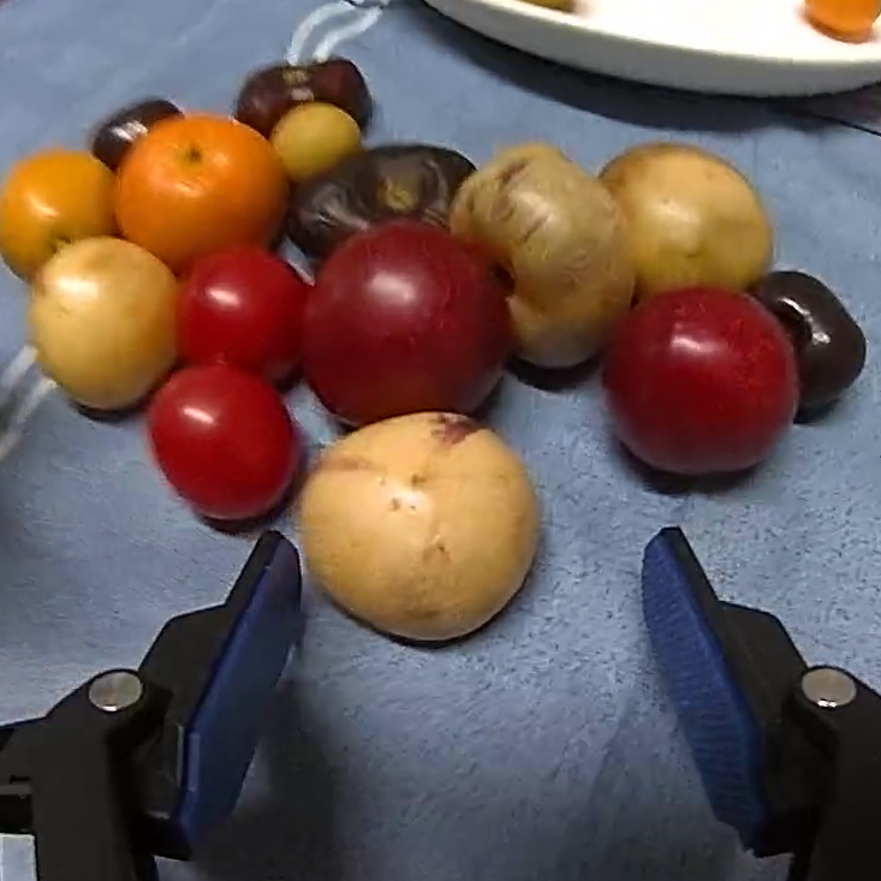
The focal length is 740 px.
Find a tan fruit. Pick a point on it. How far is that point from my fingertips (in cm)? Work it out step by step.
Where the fingertips would meet: at (482, 562), depth ≈ 12.9 cm
Tan fruit: at (421, 527), depth ≈ 11.1 cm
Ahead = object depth - fingertip depth = 11.1 - 12.9 = -1.8 cm
Right of the fingertips ≈ -0.9 cm
Down from the fingertips ≈ -1.1 cm
Straight-line distance = sqrt(ahead^2 + right^2 + down^2) = sqrt((-1.8)^2 + (-0.9)^2 + (-1.1)^2) = 2.3 cm
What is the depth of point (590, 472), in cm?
14.7
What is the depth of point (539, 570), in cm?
13.3
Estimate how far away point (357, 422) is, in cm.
13.9
